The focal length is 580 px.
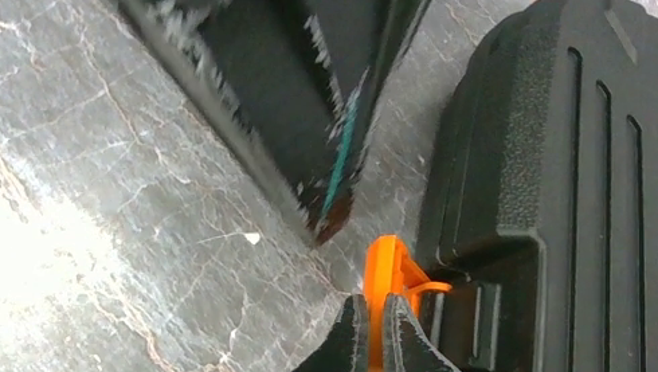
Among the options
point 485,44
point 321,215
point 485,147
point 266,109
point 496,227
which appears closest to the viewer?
point 266,109

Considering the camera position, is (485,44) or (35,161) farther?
(485,44)

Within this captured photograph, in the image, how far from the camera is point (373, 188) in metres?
0.216

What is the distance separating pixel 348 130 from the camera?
131mm

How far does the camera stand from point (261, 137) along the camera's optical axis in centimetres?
11.2

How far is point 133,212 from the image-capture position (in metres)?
0.188

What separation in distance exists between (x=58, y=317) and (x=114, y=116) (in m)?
0.066

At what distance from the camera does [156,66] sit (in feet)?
0.683

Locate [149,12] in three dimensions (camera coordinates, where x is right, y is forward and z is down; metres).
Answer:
(-0.025, 0.086, -0.024)

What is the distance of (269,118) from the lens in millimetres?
111

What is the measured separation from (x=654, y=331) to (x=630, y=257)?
23mm

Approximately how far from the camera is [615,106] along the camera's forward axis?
7.26 inches

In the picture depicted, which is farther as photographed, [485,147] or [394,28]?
[485,147]

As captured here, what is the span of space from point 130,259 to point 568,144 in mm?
138

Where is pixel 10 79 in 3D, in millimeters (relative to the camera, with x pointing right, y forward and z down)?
(-98, 193, -32)

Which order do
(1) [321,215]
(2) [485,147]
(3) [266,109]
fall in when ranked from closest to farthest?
(3) [266,109]
(1) [321,215]
(2) [485,147]

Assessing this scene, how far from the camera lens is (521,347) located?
0.145 meters

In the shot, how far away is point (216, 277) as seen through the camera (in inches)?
7.39

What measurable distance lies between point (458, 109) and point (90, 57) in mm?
128

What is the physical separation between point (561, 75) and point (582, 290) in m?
0.070

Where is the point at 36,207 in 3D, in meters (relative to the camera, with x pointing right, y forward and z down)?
(-0.086, 0.181, 0.007)

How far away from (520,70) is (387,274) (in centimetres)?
8.4
